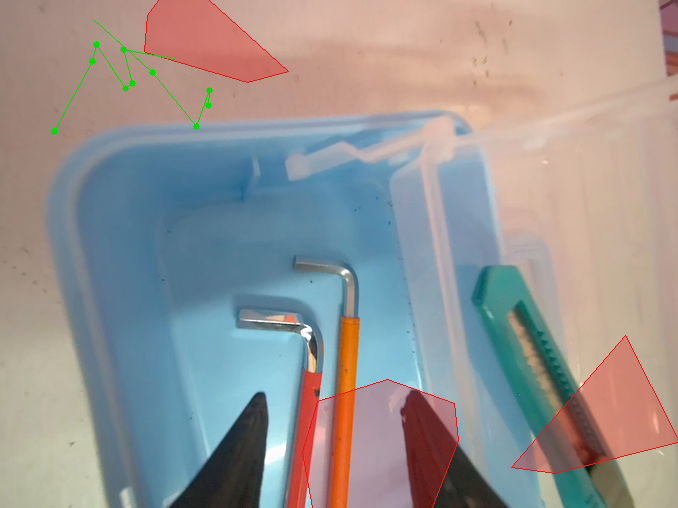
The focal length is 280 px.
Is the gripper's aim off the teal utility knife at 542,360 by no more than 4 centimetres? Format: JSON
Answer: {"answer": false}
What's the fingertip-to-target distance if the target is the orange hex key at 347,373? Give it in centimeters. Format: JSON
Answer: {"answer_cm": 7.7}
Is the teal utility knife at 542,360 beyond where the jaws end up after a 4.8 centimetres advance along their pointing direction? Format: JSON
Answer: {"answer": false}
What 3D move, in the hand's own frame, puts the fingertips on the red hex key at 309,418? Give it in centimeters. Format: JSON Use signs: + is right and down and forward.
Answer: {"right_cm": -1.3, "down_cm": 6.4, "forward_cm": 4.3}
